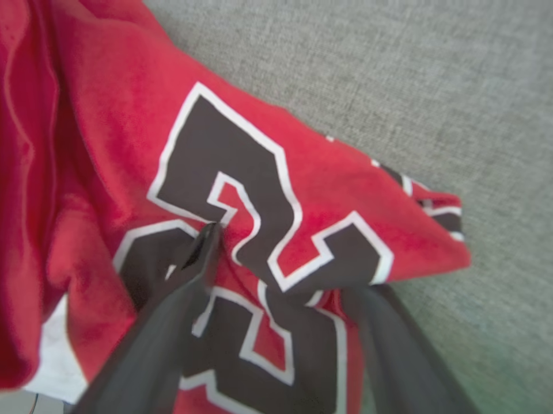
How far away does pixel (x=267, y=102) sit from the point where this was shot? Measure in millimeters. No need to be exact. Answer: Its depth is about 94 millimeters.
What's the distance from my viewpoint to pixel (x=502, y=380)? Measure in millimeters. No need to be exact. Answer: Roughly 75 millimeters.
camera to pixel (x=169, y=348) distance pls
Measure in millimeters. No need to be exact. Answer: That's 65 millimeters.
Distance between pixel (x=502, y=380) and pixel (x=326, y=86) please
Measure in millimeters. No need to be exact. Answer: About 95 millimeters.
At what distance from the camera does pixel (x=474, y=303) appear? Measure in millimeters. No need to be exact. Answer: That's 76 millimeters.
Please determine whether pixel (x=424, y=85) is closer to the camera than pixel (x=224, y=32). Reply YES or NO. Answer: YES
